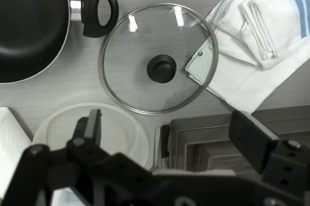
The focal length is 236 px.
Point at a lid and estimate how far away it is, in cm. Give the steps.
Position in the image: (161, 59)
Edges: (117, 100), (201, 16)
Span in pixels = √((201 - 117)² + (100 - 16)²) = 119 px
Real span ≈ 24.9 cm
Distance = focal length × real span / span in pixels = 236 × 24.9 / 119 = 49.4 cm
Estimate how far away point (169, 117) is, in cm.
57.8
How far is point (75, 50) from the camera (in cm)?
48.4
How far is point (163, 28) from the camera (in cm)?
47.8
